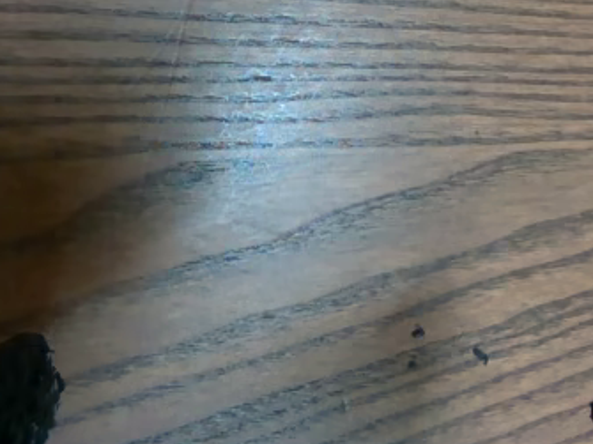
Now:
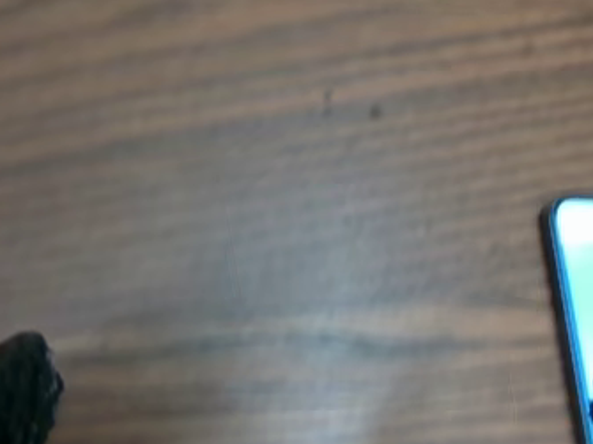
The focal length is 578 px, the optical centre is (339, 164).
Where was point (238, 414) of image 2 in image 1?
out of view
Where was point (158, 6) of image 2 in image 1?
[140, 173]
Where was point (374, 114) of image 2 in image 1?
[473, 354]
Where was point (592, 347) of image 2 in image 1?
out of view
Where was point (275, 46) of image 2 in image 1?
[338, 246]
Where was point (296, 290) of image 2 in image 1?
out of view
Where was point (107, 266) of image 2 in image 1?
out of view
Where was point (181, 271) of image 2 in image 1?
out of view
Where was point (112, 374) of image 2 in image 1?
out of view
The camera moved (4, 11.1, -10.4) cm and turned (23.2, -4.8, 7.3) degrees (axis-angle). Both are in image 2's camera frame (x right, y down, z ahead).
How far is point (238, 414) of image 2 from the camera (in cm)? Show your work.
In image 1: out of view, so can't triangulate
Depth by eye ≈ 16.3 cm
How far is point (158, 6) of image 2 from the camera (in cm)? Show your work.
In image 1: (140, 173)
Lens distortion: small
Without the rotation = (140, 173) rotated by (-23.2, 4.8, -7.3) degrees = (195, 444)
Disparity in y = 444 − 6 = 438 px
Pixels from centre = 444 − 164 = 280 px
Depth = (focal length × move down − pixels from centre × move ahead) / disparity = (578 × 11.1 − 280 × (-10.4)) / 438 = (6415.8 − (-2912)) / 438 = 9327.8 / 438 = 21.3 cm
